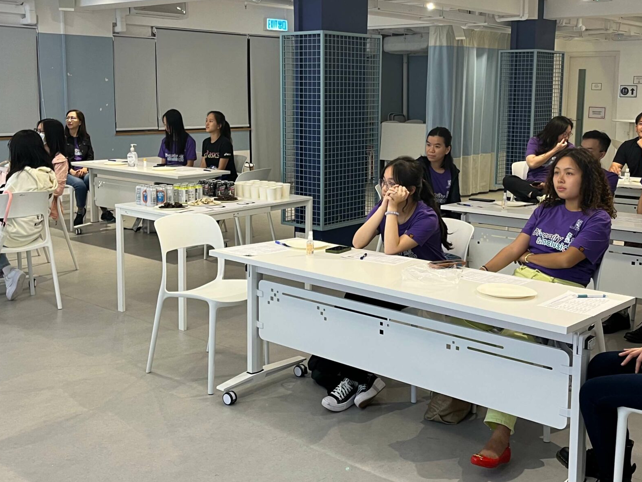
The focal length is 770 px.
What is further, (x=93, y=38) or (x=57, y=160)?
(x=93, y=38)

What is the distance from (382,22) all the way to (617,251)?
7.21 metres

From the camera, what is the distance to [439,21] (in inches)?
389

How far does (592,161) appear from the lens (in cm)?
344

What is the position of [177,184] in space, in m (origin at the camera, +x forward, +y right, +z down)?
(6.00, -1.11, -0.44)

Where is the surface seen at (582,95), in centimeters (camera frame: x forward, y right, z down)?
(1327, 460, -255)

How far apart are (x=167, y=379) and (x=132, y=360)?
387 millimetres

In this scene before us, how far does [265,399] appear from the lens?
12.6ft

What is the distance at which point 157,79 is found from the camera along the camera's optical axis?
10036mm

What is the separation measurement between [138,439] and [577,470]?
1842 millimetres

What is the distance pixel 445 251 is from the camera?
427 cm

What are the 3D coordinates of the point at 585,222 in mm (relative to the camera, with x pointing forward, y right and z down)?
(3418, 1189, -81)

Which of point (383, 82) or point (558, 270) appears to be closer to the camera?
point (558, 270)

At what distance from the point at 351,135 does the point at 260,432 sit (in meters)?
4.02

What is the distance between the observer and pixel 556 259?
343cm

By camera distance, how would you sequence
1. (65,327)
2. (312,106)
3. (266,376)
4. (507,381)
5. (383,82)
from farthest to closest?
(383,82), (312,106), (65,327), (266,376), (507,381)

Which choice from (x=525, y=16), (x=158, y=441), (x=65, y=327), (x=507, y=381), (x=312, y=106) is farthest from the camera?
(x=525, y=16)

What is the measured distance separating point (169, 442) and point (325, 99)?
395cm

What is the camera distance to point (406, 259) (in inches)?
144

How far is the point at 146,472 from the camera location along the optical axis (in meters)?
3.15

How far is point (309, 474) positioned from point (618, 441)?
1208 mm

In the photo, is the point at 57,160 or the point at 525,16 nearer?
the point at 57,160

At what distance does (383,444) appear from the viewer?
11.1ft
